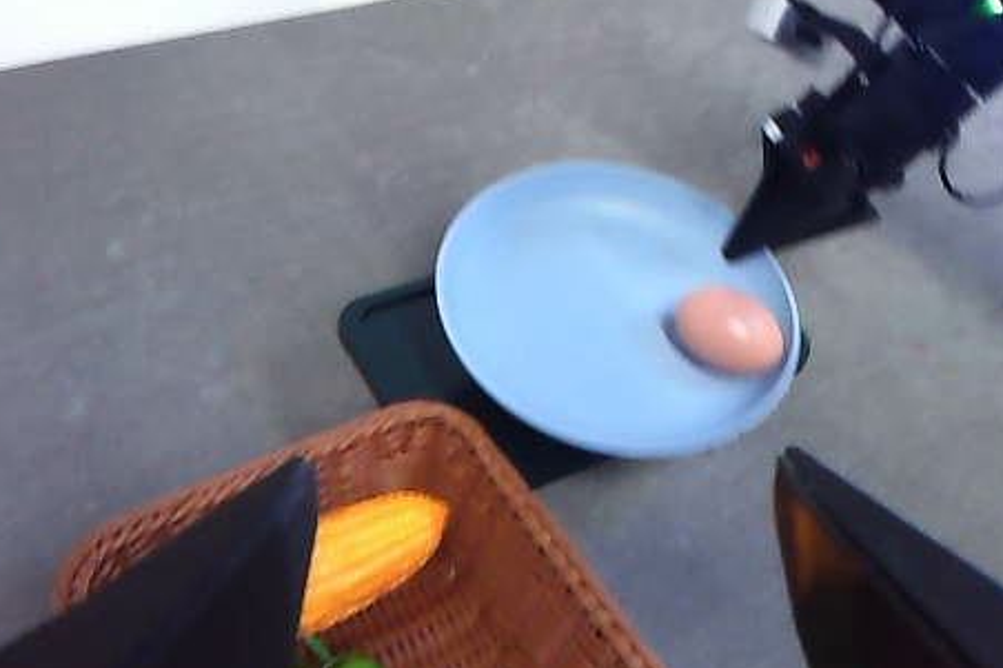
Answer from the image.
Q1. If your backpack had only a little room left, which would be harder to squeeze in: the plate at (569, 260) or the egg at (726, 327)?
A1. the plate

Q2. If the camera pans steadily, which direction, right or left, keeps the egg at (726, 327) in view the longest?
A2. right

